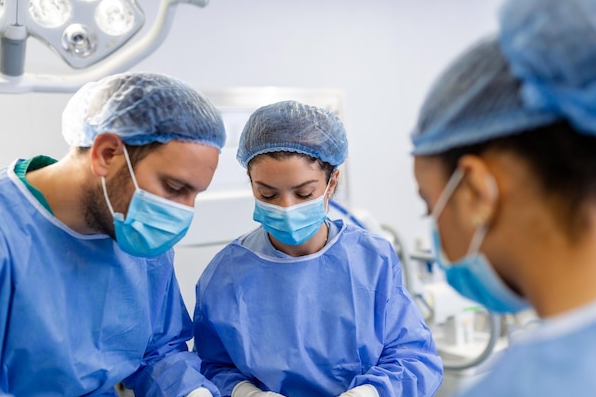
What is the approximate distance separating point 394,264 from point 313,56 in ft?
5.01

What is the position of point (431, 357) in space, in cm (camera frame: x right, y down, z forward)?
(35, 42, 155)

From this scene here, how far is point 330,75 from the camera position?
2926mm

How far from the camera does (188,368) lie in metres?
1.45

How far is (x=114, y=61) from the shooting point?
148 cm

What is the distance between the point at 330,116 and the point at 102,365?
86 cm

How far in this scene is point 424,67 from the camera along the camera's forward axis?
10.9 ft

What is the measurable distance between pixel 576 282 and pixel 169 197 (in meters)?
0.86

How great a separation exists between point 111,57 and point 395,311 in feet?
3.23

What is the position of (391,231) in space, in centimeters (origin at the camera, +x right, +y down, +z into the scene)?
(42, 15, 268)

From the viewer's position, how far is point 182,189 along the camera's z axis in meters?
1.31

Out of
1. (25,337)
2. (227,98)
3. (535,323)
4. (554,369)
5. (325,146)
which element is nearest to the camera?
(554,369)

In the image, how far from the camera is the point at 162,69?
2377 millimetres

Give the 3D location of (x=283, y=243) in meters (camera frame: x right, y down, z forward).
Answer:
(-0.04, 0.12, 1.60)

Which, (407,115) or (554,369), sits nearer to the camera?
(554,369)

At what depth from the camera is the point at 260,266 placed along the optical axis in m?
1.60

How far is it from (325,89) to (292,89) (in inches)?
8.1

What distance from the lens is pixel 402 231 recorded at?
329 centimetres

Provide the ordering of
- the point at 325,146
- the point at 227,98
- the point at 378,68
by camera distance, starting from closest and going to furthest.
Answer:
the point at 325,146, the point at 227,98, the point at 378,68

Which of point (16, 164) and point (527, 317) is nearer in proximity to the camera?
point (16, 164)

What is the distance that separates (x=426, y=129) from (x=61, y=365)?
0.89m

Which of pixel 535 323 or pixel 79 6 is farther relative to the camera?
pixel 535 323

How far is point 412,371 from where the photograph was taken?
1.48 m
